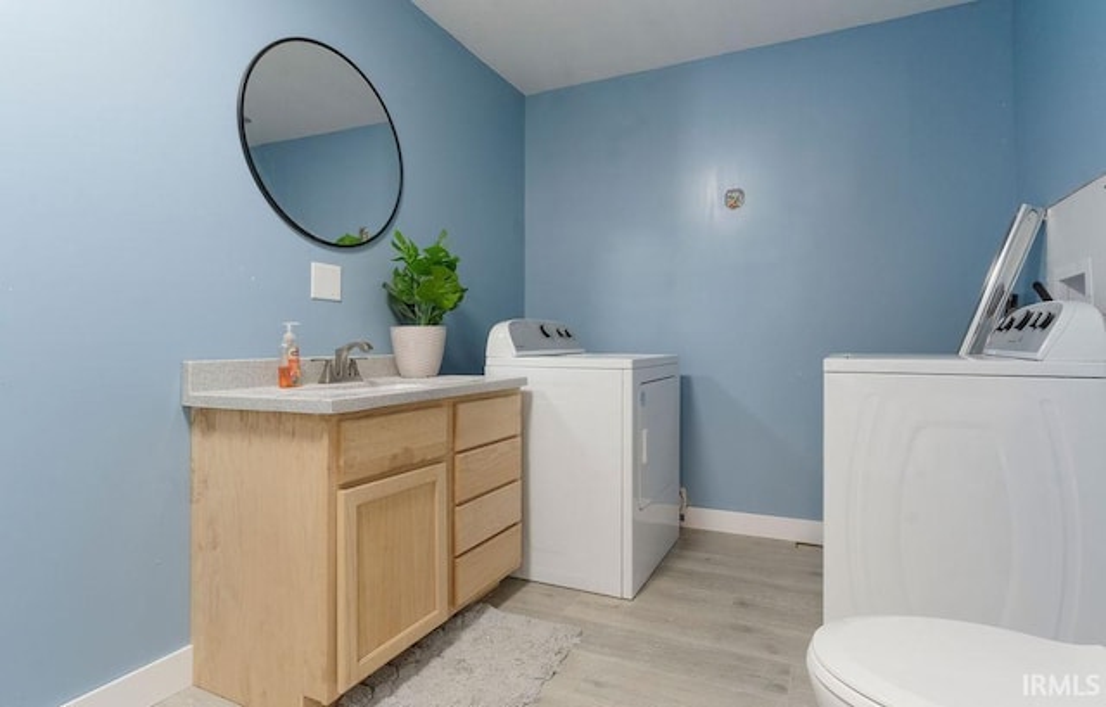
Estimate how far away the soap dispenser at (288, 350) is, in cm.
165.5
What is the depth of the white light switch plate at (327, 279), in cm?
190.5
